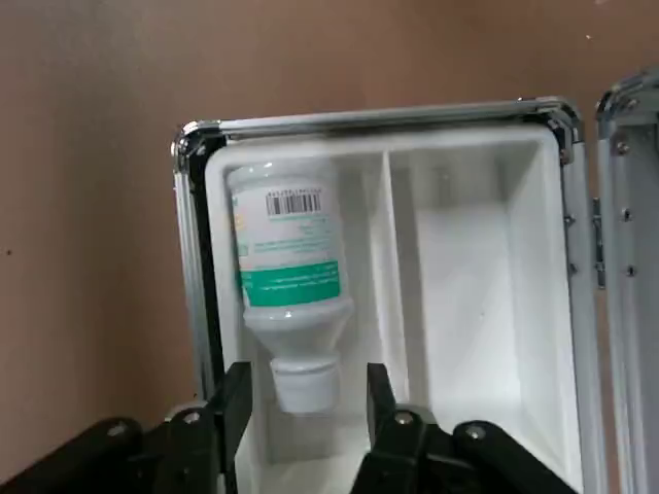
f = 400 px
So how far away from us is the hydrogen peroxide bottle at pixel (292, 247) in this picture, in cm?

I'd say 15 cm.

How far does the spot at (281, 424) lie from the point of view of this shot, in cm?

The spot at (281, 424) sits about 19 cm away.

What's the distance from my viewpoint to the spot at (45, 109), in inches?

That's 10 in.

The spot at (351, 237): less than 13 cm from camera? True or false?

False

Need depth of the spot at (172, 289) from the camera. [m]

Its depth is about 0.27 m.

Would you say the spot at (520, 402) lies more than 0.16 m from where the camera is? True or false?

True

